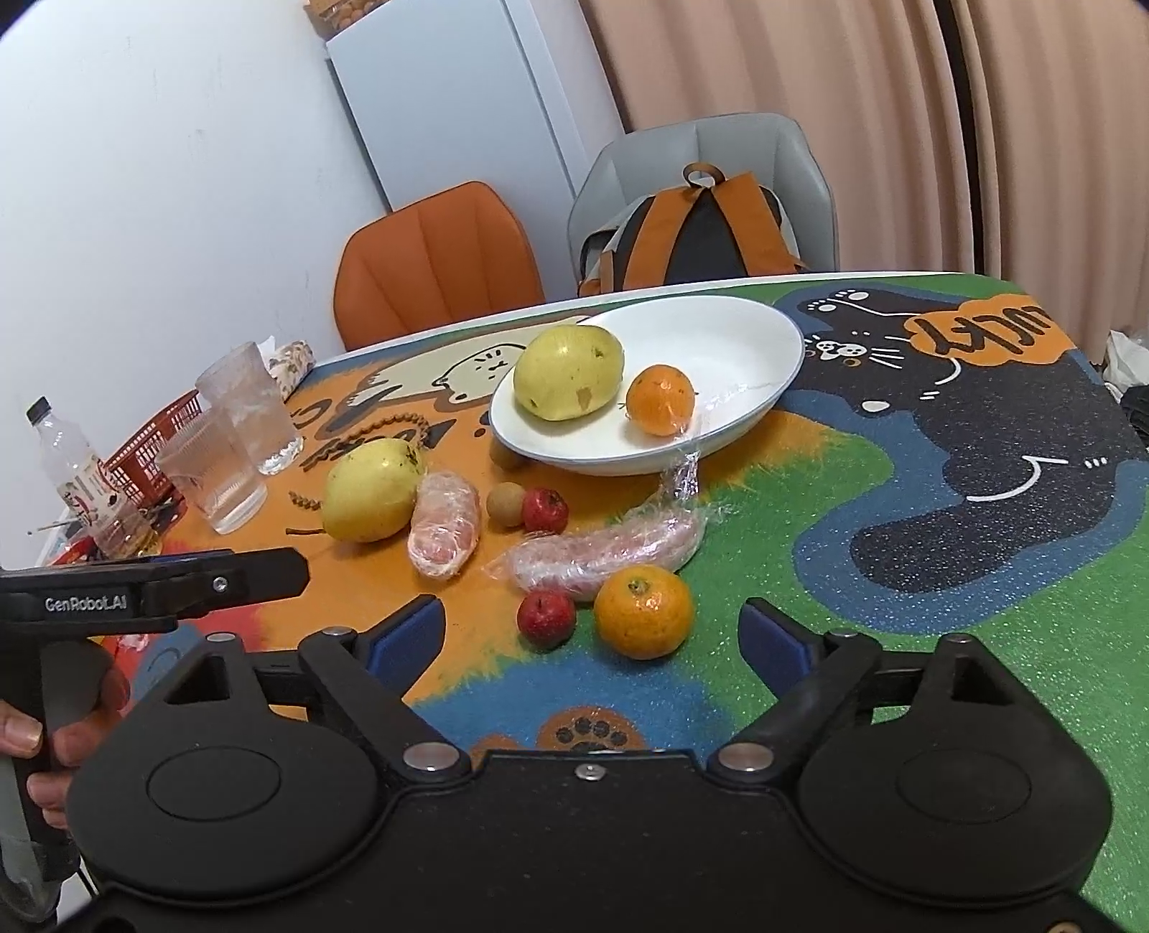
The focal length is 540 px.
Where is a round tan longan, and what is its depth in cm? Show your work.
Pixel: (504, 500)
Edges: (502, 527), (507, 481)
Size in the image = √((507 - 502)² + (527 - 481)²) = 46 px
Actual size ≈ 2.6 cm
Distance from the camera = focal length · actual size / size in the image = 540 · 2.6 / 46 = 30.5 cm
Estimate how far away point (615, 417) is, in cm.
35.6
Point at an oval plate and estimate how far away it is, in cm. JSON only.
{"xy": [740, 351], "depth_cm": 35.8}
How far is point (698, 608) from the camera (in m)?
0.227
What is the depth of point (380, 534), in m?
0.318
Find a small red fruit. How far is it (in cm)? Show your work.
Pixel: (548, 613)
Edges: (517, 620), (575, 620)
Size in the image = 575 - 517 = 58 px
Actual size ≈ 2.6 cm
Distance from the camera = focal length · actual size / size in the image = 540 · 2.6 / 58 = 24.2 cm
